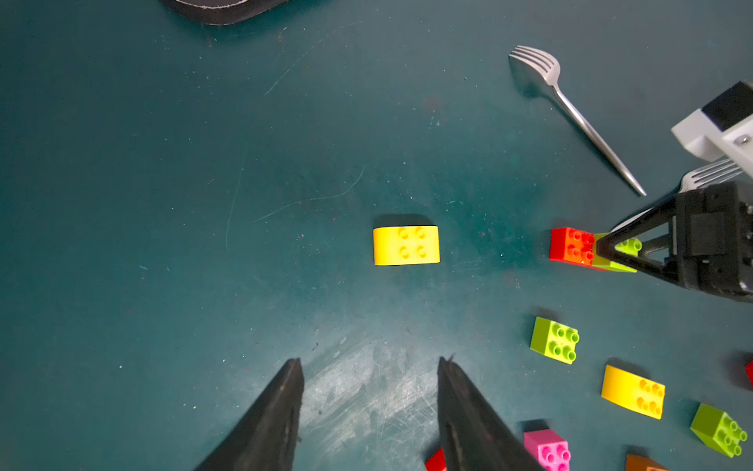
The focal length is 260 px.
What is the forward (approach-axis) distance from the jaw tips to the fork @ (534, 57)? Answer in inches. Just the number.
10.9

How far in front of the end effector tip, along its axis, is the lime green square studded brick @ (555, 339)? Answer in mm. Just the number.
118

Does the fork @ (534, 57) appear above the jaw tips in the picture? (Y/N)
Y.

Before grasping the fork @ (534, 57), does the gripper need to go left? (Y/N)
N.

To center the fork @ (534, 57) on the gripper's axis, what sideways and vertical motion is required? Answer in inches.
7.1 right; 4.5 up

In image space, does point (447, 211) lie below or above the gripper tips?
Above.

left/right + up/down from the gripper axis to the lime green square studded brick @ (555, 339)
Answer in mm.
176 right; 116 down

